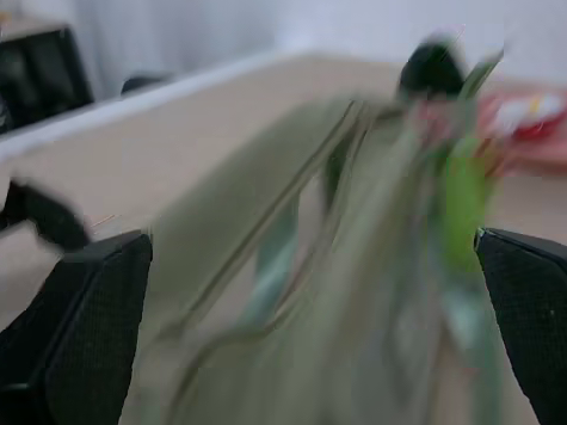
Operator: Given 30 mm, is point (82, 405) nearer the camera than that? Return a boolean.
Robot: False
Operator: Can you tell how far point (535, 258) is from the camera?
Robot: Around 82 mm.
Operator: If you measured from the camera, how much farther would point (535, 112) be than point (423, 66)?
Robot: Around 112 mm.
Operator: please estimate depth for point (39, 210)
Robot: Around 222 mm.
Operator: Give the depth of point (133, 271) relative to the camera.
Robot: Around 89 mm.
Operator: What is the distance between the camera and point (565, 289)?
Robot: Around 74 mm.
